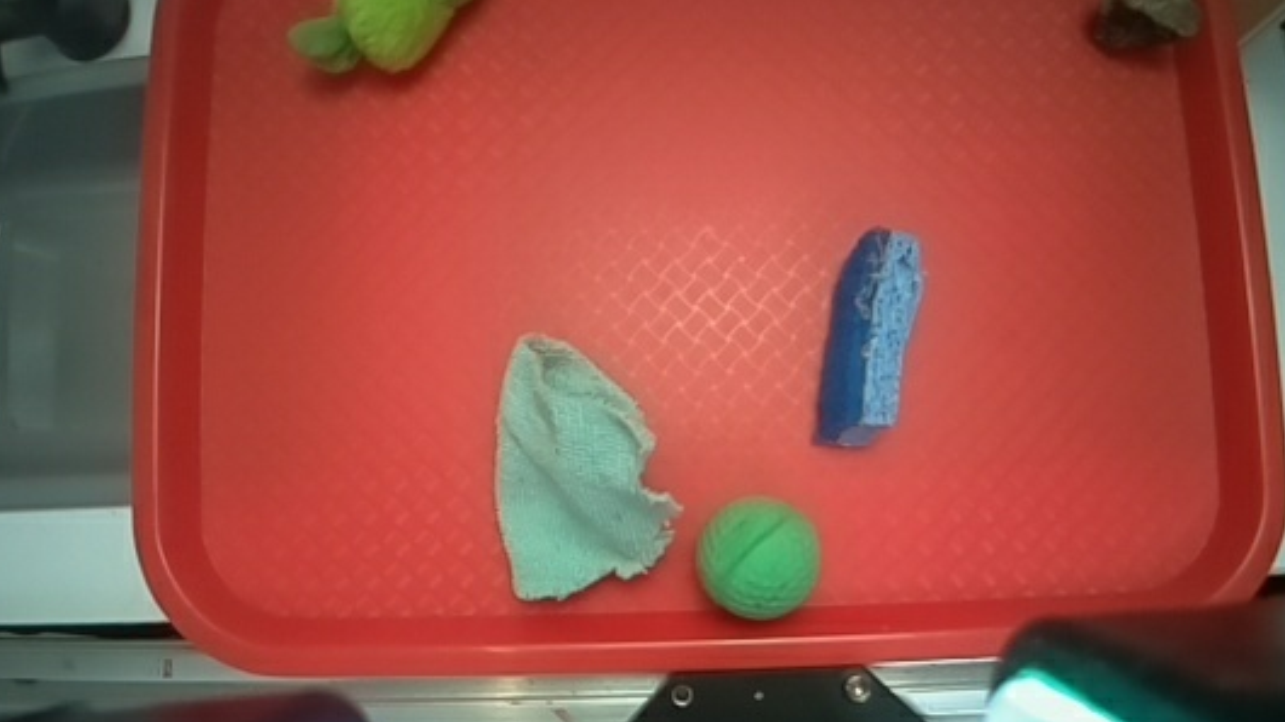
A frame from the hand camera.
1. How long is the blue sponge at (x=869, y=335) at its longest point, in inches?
2.9 in.
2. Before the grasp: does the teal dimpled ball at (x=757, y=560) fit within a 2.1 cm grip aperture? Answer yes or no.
No.
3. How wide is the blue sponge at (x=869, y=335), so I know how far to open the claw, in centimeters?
2.7 cm.
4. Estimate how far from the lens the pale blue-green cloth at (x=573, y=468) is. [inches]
9.3 in.
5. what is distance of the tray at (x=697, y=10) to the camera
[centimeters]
29.6 cm.
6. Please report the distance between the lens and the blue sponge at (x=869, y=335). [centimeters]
25.8 cm.
